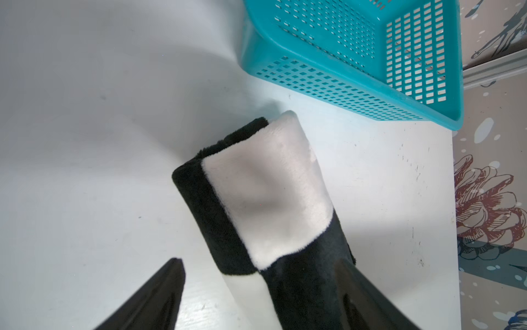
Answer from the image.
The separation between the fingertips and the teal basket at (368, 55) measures 0.400 m.
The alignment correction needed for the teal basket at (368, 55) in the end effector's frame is 0.202 m to the right and 0.098 m up.
